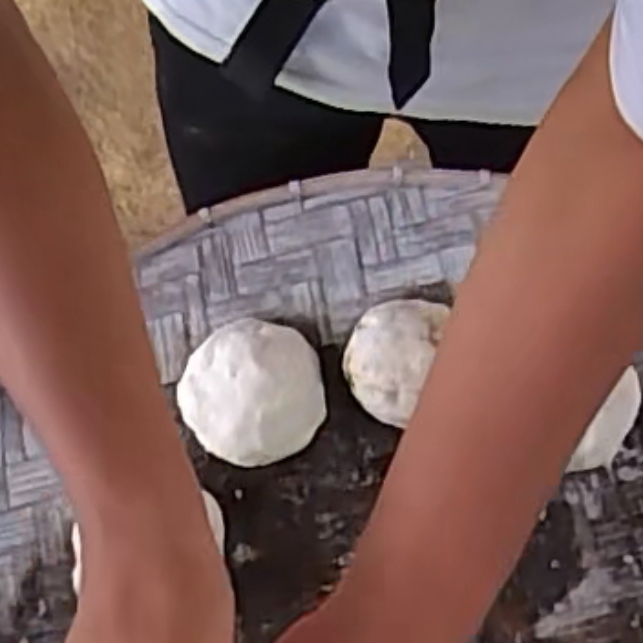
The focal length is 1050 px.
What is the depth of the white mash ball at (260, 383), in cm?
67.4
